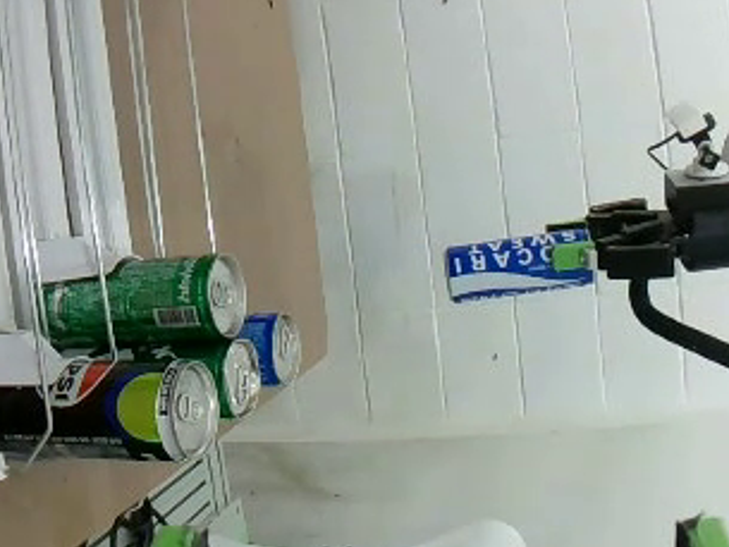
(1) Which object, the spot at [651, 495] or the spot at [48, 404], has more distance to the camera? Tell me briefly.
Solution: The spot at [651, 495].
(2) Is the spot at [629, 536] less than 2.2 ft out from the lens? Reply YES or NO.
Solution: NO.
(3) Straight-line distance, the spot at [651, 495] to the spot at [48, 404]? Roughly is fine. Tell me briefly.
Solution: roughly 4 ft
(4) What's the distance to the spot at [613, 134] from the camera position? Roughly is fine. Tell me briefly.
Solution: The spot at [613, 134] sits about 4 ft away.
